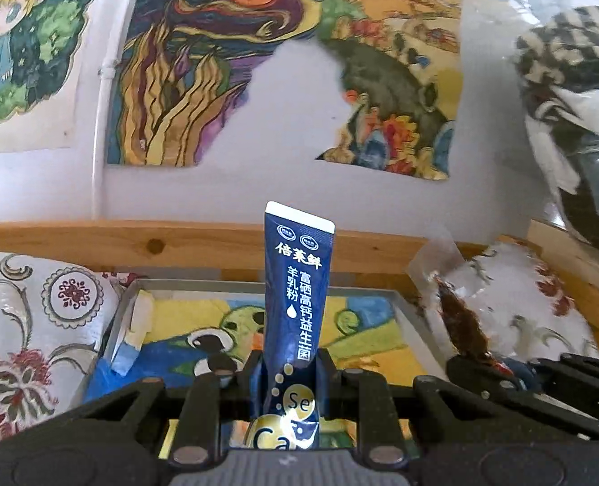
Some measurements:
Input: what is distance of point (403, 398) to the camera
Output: about 9.0 centimeters
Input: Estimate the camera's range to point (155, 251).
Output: about 36.7 centimeters
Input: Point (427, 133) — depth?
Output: about 49.6 centimeters
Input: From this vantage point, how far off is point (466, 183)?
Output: about 54.4 centimeters
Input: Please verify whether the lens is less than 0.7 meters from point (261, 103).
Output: yes
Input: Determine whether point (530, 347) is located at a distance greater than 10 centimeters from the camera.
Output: yes
